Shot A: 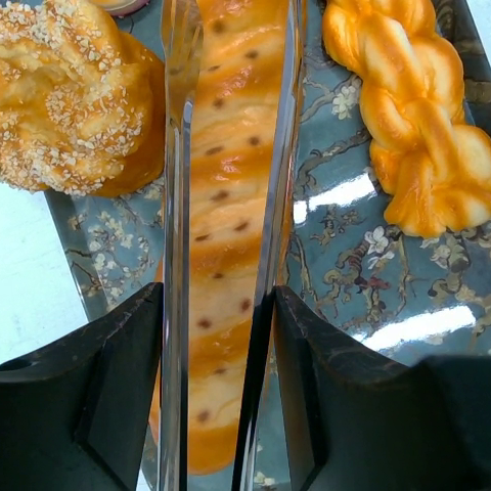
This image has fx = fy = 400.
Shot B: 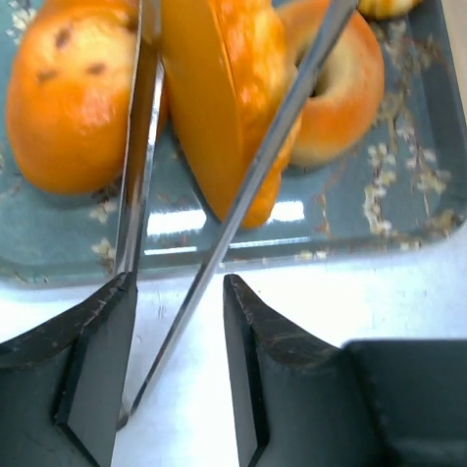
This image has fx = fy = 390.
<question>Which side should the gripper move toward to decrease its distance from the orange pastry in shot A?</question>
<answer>right</answer>
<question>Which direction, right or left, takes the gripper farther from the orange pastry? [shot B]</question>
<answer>right</answer>
